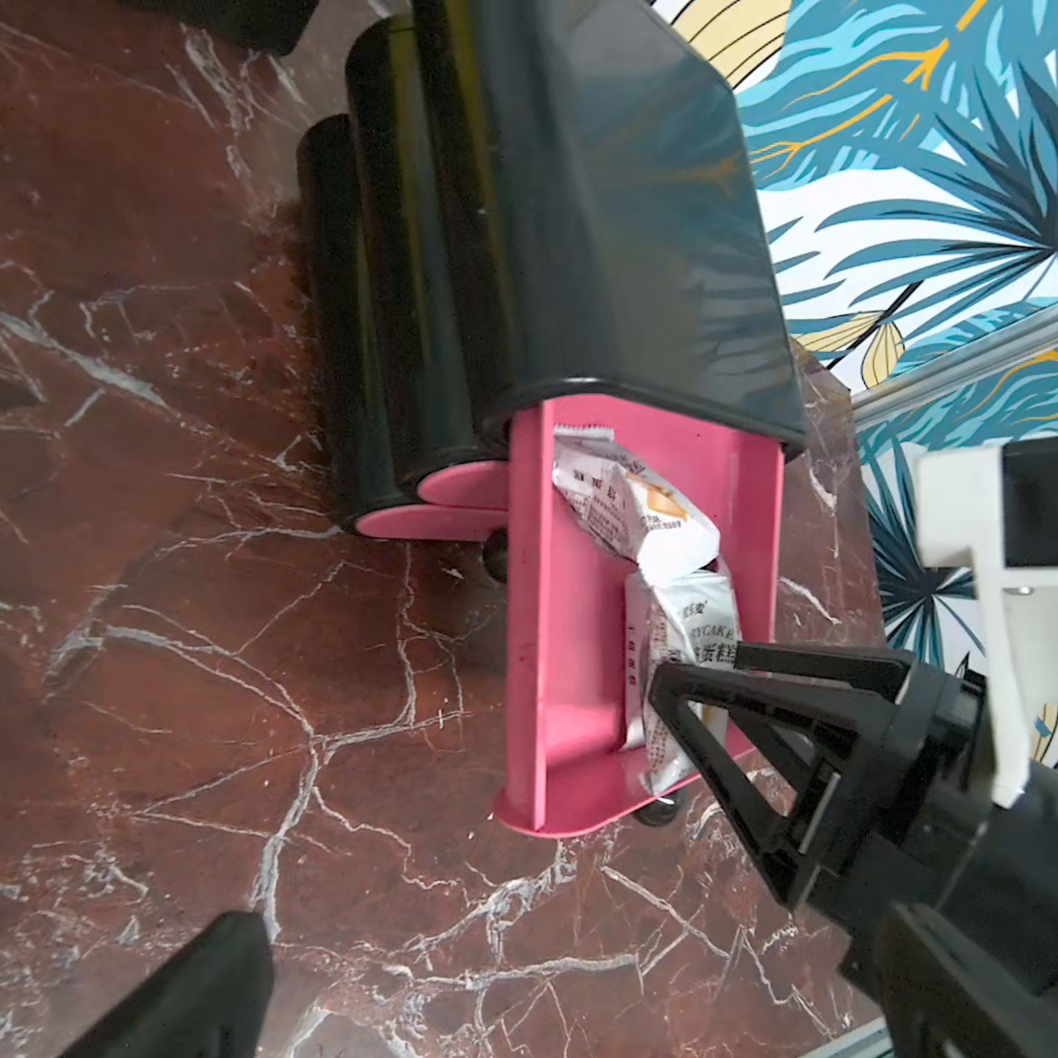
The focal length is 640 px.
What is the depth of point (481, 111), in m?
0.236
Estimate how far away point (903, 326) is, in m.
0.814
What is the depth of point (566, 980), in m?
0.371
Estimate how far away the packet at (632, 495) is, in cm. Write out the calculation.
Physical size ≈ 3.5 cm
Opposite edges: (595, 538), (655, 471)
Size in pixels = √((655 - 595)² + (538 - 471)²) = 90 px
Depth = focal length · physical size / size in pixels = 640 · 3.5 / 90 = 24.9 cm
